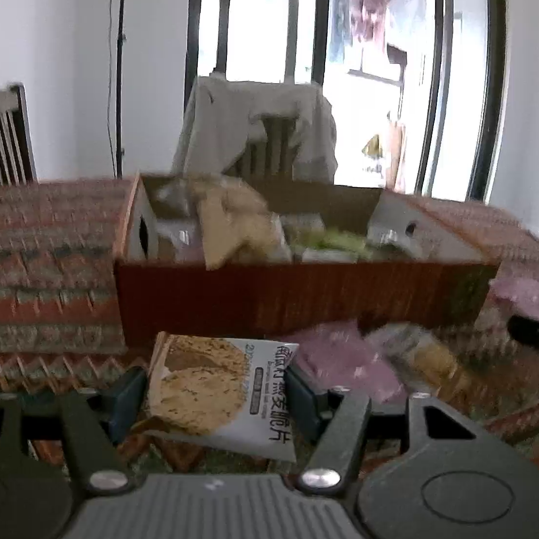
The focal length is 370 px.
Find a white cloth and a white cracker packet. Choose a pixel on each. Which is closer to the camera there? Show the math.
White cloth: pixel (222, 117), depth ≈ 113.7 cm
White cracker packet: pixel (255, 427), depth ≈ 12.3 cm
Depths: 12.3 < 113.7
Closer to the camera: white cracker packet
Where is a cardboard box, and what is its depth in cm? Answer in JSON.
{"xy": [271, 300], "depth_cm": 23.7}
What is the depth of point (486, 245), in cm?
49.9
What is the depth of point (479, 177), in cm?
226.9
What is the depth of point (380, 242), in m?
0.329
